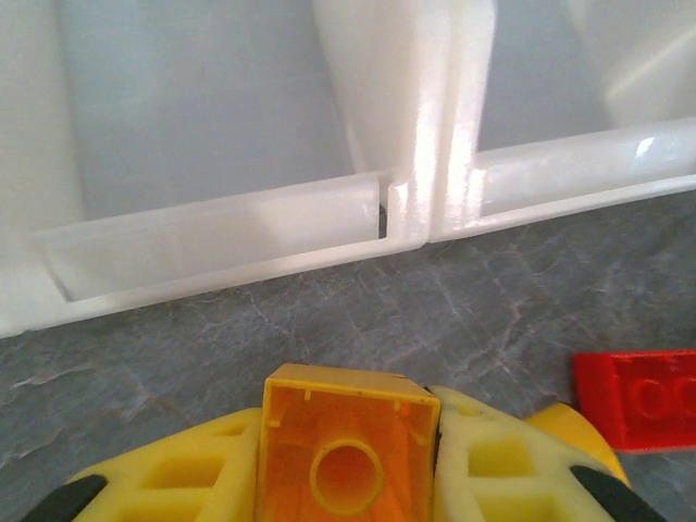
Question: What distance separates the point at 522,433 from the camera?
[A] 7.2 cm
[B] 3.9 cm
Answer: A

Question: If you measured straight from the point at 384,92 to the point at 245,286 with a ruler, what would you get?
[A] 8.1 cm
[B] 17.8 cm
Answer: A

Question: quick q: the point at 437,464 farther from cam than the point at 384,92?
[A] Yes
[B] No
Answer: B

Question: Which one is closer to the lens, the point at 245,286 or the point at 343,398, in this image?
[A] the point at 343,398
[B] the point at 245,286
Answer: A

